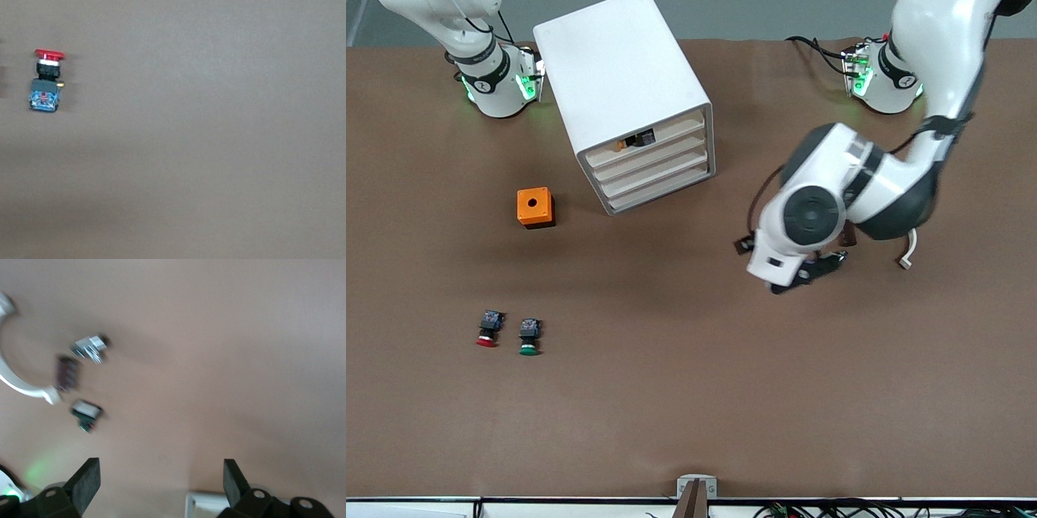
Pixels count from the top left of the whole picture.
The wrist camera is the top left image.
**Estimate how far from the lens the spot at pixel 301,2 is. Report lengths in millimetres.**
589 mm

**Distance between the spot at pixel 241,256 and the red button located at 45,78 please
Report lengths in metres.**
0.371 m

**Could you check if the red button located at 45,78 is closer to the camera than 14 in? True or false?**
False

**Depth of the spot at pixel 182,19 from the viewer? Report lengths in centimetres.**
57.8 cm

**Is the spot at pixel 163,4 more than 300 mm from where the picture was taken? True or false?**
True

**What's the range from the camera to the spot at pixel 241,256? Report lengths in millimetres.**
617 mm

